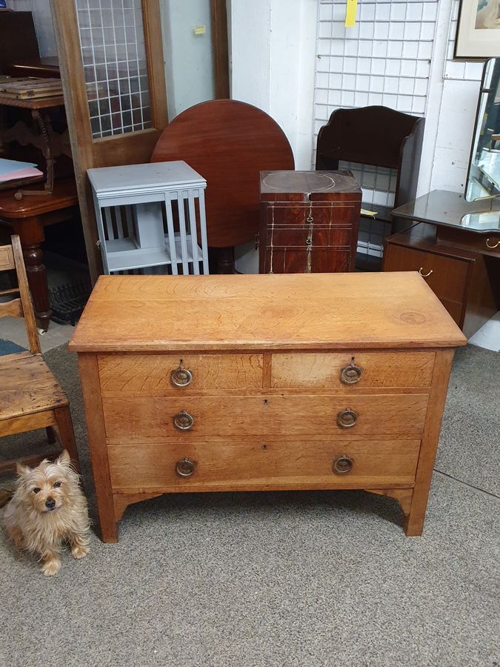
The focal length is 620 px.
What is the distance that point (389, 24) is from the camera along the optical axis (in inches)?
113

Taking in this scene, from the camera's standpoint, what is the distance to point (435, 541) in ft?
6.64

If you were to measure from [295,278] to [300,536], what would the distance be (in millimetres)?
854

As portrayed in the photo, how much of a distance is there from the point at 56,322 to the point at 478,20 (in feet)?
8.41

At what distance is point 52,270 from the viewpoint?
4.20m

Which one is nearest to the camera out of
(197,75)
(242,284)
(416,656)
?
(416,656)

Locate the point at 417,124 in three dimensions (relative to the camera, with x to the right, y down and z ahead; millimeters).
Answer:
(771, -960, 2855)

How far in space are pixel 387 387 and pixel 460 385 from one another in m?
1.22

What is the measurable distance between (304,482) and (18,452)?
1.19 meters

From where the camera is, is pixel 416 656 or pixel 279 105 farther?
pixel 279 105

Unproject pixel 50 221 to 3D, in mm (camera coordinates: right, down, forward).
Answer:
(-1069, -596, 3316)

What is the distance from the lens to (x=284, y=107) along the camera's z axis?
3295 millimetres

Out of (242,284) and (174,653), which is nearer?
(174,653)

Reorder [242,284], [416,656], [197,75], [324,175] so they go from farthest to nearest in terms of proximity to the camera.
1. [197,75]
2. [324,175]
3. [242,284]
4. [416,656]

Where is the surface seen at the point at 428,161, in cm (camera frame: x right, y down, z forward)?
(86, -83, 300)

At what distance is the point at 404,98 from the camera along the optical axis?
9.73ft

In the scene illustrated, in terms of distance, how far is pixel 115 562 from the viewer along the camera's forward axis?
1.95 m

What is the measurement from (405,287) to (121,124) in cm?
185

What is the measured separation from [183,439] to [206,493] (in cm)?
46

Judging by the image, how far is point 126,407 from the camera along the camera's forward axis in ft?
5.86

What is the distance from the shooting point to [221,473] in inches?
75.0

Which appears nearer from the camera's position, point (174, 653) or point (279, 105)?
point (174, 653)

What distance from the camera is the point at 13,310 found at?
213 cm
